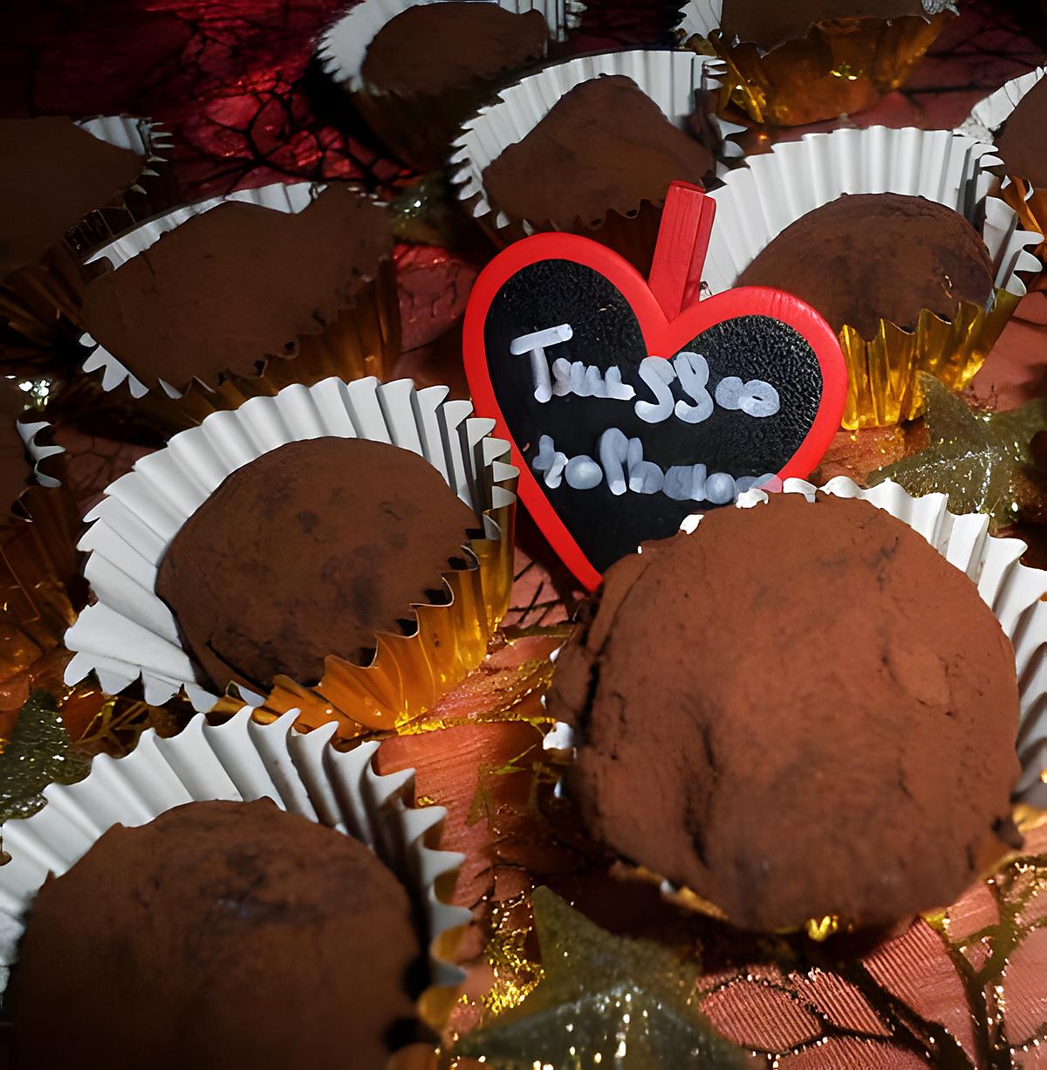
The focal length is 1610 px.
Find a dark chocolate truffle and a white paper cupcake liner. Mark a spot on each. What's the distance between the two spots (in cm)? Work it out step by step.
Dark chocolate truffle: at (796, 716), depth ~ 11.5 cm
White paper cupcake liner: at (200, 471), depth ~ 15.4 cm
Gap across the image ~ 5.4 cm
Depth gap = 15.4 - 11.5 = 3.9 cm
Straight-line distance = sqrt(gap across the image**2 + depth gap**2) = sqrt(5.4**2 + 3.9**2) = 6.7 cm
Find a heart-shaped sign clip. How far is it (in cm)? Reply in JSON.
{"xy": [644, 383], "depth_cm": 13.8}
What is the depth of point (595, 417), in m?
0.141
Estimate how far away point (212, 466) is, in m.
0.155
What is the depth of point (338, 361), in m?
0.168
